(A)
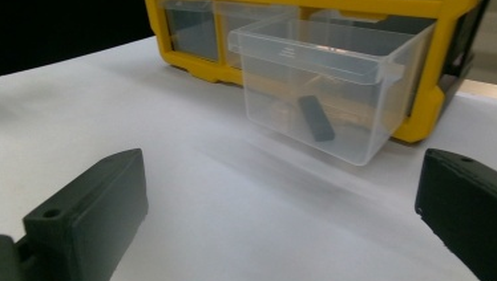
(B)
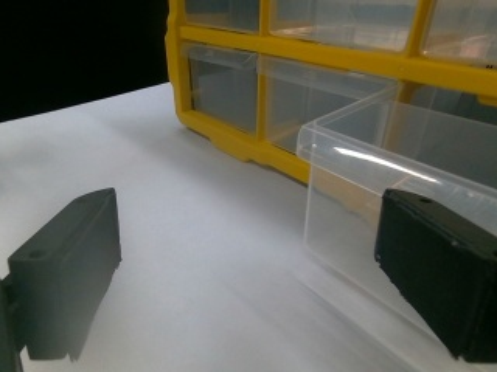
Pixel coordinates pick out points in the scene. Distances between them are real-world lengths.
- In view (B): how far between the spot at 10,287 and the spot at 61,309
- 11mm
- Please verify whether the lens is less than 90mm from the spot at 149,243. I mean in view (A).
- nope
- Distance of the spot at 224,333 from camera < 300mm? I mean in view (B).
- yep
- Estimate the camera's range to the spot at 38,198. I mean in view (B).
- 284mm
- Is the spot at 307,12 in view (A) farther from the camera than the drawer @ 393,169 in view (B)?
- yep
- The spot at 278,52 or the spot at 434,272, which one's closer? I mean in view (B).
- the spot at 434,272
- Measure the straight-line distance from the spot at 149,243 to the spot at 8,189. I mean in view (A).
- 143mm
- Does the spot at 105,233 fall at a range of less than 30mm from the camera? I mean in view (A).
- nope
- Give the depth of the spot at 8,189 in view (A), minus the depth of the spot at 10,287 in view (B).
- 176mm
